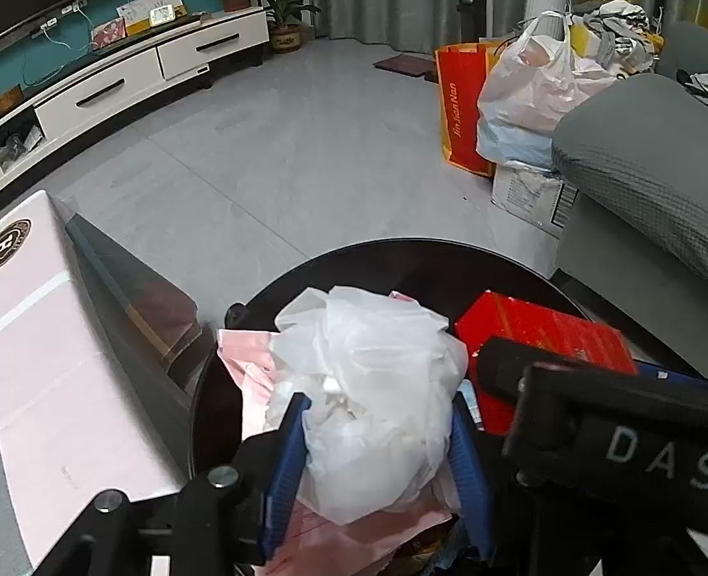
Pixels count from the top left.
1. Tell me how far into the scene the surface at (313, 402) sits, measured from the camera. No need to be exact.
5 inches.
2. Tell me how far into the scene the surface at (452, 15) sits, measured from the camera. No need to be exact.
61 inches.
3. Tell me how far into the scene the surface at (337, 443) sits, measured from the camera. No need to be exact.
4 inches.
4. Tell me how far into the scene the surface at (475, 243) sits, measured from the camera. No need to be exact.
33 inches.
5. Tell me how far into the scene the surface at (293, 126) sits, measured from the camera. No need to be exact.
50 inches.
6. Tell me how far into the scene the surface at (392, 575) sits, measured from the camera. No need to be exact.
7 inches.
